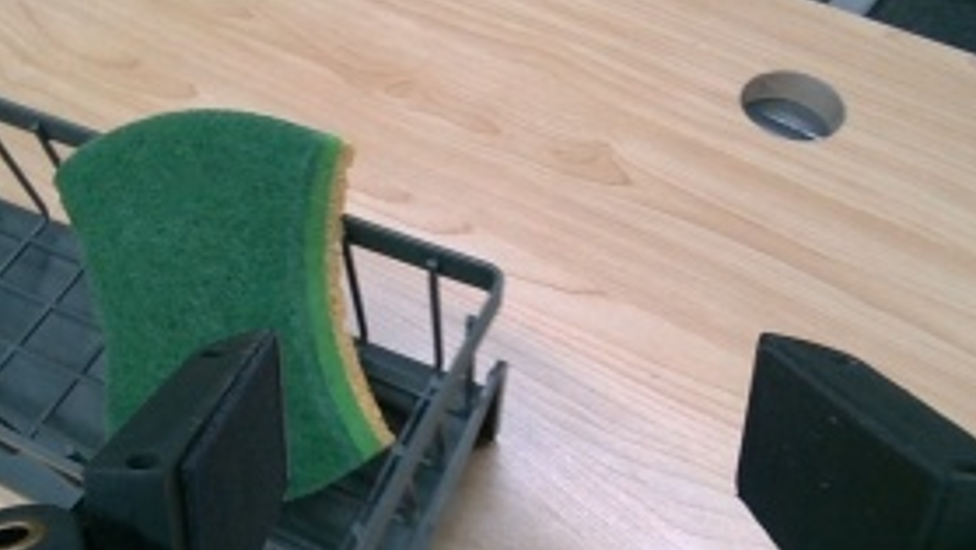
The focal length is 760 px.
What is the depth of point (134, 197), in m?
0.189
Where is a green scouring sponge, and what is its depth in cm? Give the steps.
Pixel: (201, 190)
Edges: (102, 324), (341, 289)
Apparent size = sqrt((341 - 102)**2 + (324 - 289)**2) = 242 px
Real size ~ 6.4 cm
Depth = focal length * real size / apparent size = 760 * 6.4 / 242 = 20.1 cm
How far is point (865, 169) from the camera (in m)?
0.349
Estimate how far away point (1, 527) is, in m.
0.068
